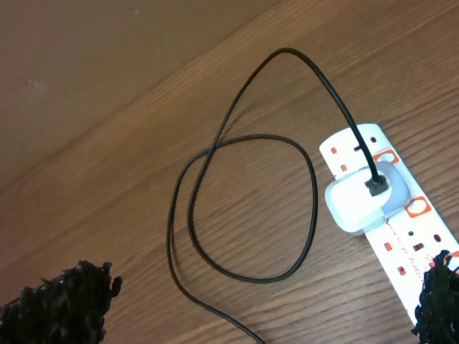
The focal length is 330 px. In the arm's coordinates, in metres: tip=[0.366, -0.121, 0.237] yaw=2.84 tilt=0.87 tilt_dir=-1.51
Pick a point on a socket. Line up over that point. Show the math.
Socket: at (421, 238)
Spot straight below the gripper: (368, 287)
Error right in the image ≈ 0.051 m
Error up in the image ≈ 0.039 m
Image right, in the arm's axes = (cos(yaw), sin(yaw)) = (cos(2.84), sin(2.84)) = (-0.955, 0.297)
Image up, in the arm's axes = (-sin(yaw), cos(yaw)) = (-0.297, -0.955)
Move = error right × image right + error up × image up = 0.051 × (-0.955, 0.297) + 0.039 × (-0.297, -0.955) = (-0.060, -0.022) m
Goal = tip + move = (0.366, -0.121) + (-0.060, -0.022) = (0.306, -0.143) m
Distance to move = √((-0.060)² + (-0.022)²) = 0.064 m
Lined up already (within 0.02 m)? 0.064 ≥ 0.02, so no
